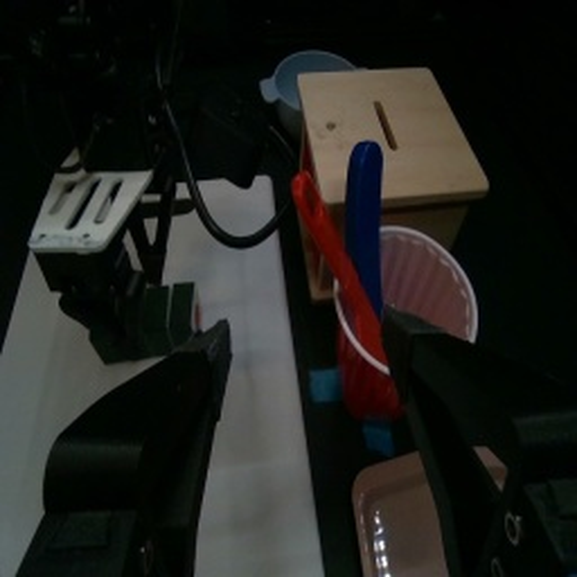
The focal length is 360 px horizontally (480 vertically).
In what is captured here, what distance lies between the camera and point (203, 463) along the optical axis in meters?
0.111

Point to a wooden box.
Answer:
[395, 125]

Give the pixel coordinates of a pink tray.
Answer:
[429, 515]

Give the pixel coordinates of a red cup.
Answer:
(429, 282)

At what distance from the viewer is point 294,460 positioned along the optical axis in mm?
290

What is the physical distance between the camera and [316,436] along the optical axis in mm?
308

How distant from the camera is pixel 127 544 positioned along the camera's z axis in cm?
6.6

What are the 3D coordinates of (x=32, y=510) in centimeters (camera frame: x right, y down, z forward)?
(-19.5, 12.6, 26.7)

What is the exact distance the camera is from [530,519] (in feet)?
0.225

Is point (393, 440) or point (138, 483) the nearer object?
point (138, 483)

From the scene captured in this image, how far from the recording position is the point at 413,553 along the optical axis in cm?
27.0

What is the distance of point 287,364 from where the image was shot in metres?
0.333

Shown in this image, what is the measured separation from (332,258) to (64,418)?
252mm

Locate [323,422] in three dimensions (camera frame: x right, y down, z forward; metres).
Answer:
(0.031, 0.089, 0.314)

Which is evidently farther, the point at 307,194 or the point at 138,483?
the point at 307,194

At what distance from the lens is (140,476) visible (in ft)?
0.231

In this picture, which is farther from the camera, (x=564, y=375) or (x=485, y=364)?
(x=564, y=375)

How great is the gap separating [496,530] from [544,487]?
1.5cm

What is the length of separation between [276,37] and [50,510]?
0.664 m

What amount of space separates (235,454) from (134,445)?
0.232 m
